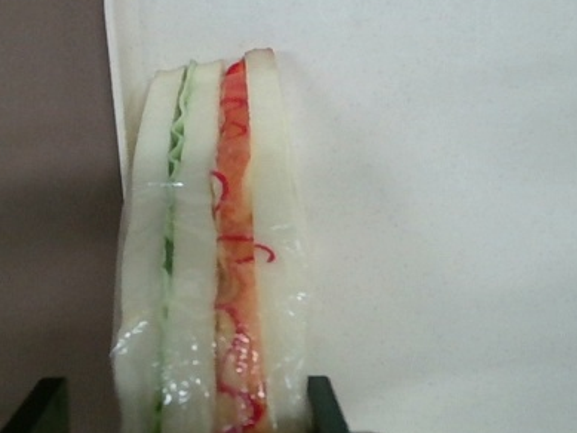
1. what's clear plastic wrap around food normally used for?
it keeps the food fresh and clean until someone eats it.
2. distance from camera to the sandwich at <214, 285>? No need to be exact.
Approximately 140 millimetres.
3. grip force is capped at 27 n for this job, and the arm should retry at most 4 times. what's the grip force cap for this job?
27 n
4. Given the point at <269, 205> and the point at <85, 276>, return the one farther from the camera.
The point at <85, 276>.
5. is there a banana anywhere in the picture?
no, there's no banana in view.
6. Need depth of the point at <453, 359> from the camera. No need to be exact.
Approximately 249 millimetres.
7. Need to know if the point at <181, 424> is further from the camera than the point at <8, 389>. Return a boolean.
False
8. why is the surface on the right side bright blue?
it's not blue, it's whitish
